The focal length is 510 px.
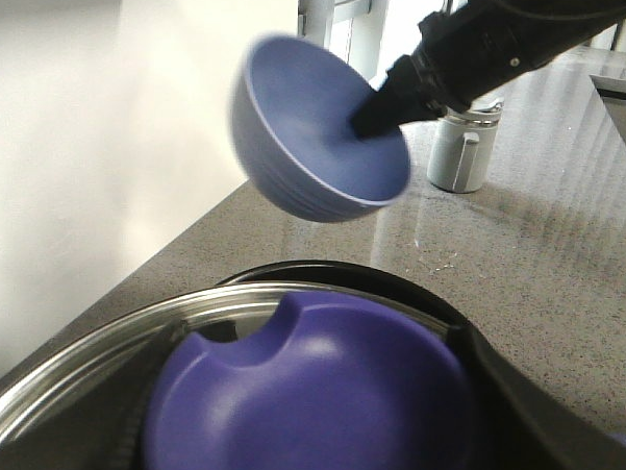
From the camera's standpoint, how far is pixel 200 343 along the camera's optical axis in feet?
0.300

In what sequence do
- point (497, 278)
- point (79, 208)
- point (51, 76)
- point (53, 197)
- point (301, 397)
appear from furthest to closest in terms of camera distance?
point (497, 278), point (79, 208), point (53, 197), point (51, 76), point (301, 397)

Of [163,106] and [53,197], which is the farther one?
[163,106]

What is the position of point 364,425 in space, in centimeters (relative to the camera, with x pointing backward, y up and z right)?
(-9.0, -3.3, 0.9)

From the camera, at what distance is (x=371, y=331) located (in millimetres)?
99

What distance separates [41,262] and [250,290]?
0.260m

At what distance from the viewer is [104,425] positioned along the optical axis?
71mm

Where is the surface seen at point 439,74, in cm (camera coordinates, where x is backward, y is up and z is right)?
(-36.9, 11.7, 9.2)

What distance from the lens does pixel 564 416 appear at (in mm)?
75

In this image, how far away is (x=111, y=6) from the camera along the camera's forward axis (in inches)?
15.49

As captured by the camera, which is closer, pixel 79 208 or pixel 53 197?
pixel 53 197

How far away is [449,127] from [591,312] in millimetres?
311

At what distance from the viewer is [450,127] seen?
72.2 centimetres

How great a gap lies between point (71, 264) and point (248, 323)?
0.924 ft

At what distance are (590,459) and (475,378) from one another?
2.8 cm

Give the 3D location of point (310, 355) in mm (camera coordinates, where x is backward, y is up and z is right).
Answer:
(-96, -22, 0)

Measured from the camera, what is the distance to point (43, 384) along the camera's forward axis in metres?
0.178

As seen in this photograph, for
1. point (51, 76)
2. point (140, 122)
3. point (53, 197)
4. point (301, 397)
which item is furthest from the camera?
point (140, 122)

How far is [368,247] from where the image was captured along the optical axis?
2.011ft

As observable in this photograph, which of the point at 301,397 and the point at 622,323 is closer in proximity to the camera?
the point at 301,397

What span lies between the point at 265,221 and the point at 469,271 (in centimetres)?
25.0

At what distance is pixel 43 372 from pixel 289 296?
0.119 metres

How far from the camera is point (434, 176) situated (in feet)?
2.513
